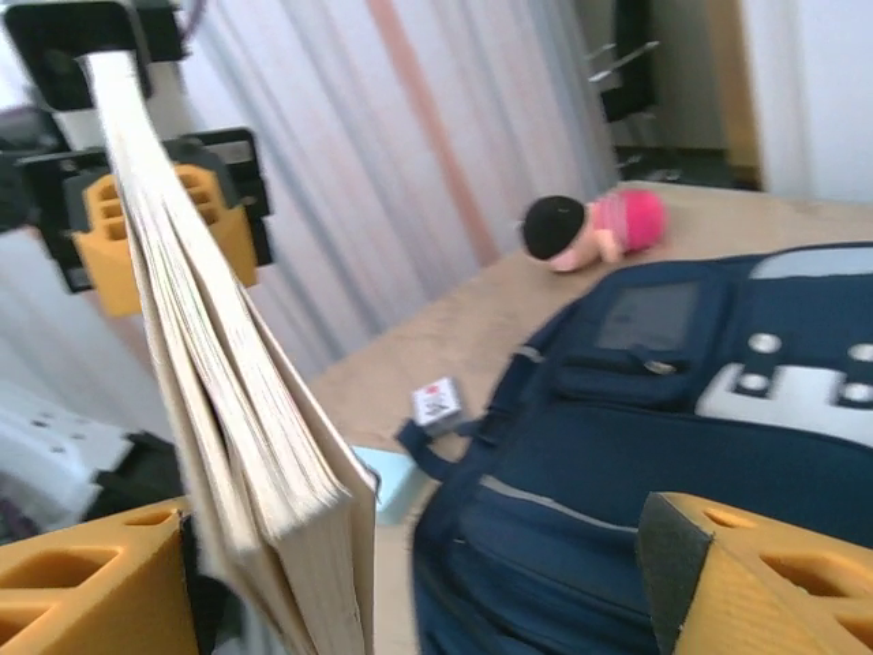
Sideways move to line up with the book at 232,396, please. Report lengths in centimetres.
left: 2.8 centimetres
